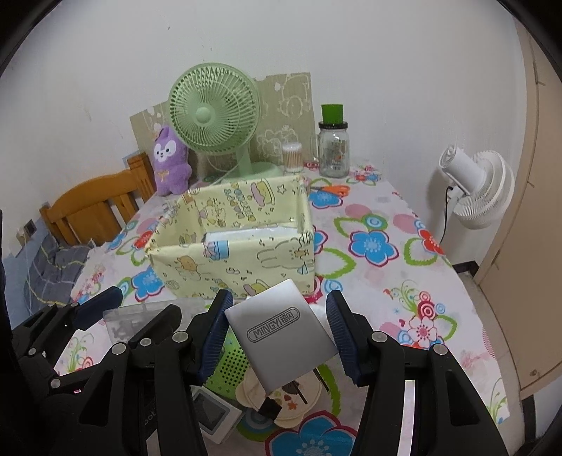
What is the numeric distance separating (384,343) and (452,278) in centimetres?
27.9

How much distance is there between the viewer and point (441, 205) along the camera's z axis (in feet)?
2.362

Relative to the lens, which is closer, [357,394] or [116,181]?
[357,394]

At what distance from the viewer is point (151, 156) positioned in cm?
62.1

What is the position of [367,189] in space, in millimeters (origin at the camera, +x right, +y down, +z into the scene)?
(205, -118, 462)

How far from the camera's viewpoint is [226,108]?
353mm

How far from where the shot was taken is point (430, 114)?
0.503 meters

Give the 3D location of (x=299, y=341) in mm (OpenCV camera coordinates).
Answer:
(9, 46, 91)

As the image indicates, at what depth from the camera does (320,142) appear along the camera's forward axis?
49.2 cm

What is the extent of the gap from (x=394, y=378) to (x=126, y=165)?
2.961ft

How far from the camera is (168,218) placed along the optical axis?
0.279 metres

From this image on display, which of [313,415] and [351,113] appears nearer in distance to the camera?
[313,415]

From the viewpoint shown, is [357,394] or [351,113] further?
[351,113]

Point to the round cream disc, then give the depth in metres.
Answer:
(281,393), 0.165 metres

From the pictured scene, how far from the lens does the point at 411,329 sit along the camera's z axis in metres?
0.203

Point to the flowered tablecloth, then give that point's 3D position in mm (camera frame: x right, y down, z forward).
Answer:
(369, 281), at (121, 55, 270)

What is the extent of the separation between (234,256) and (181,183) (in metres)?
0.474

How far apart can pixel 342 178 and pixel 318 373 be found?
461 millimetres

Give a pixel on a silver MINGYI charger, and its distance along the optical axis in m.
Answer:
(283, 332), 0.094 m

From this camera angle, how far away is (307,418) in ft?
0.497
